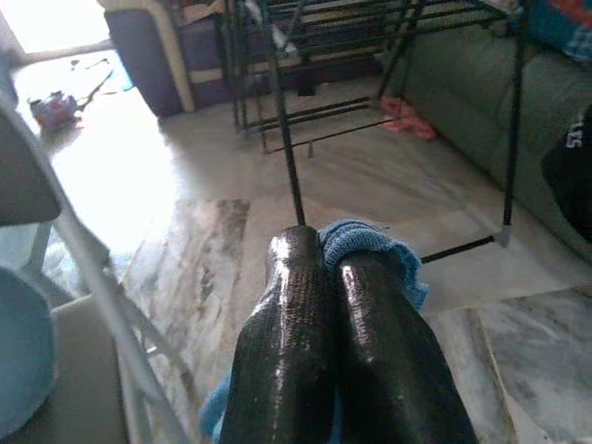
**what depth is point [114, 29] at**
About 1.192 m

**For this image, is the camera closer to point [307, 278] or not, when compared with point [157, 203]? (Y/N)**
Y

**Range to point [115, 227]?**
About 1.073 m

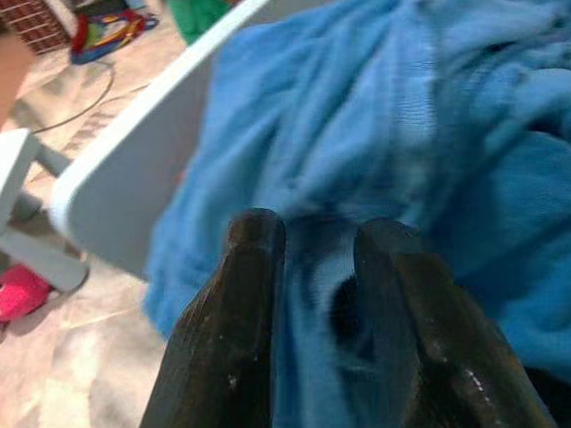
**what depth is point [106, 342] at**
About 0.930 m

**For this image, is the camera closer to point [490, 232] or not, when compared with point [105, 114]? (Y/N)**
Y

**Range to point [122, 121]?**
About 0.289 m

